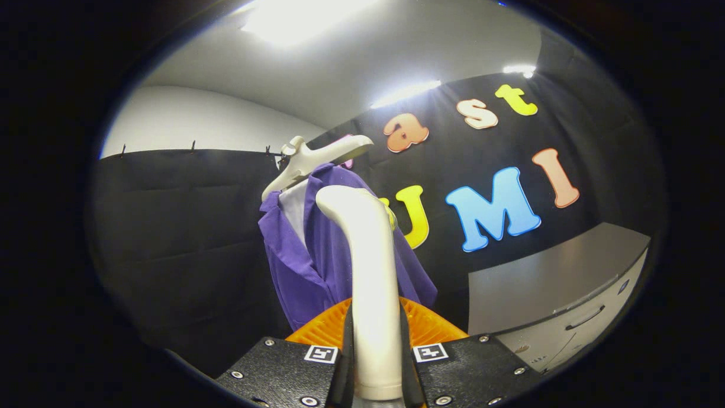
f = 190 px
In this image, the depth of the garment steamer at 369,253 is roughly 12.8cm.
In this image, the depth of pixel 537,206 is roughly 54.3cm.
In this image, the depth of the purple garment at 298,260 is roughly 37.7cm.
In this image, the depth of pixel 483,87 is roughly 71.8cm.
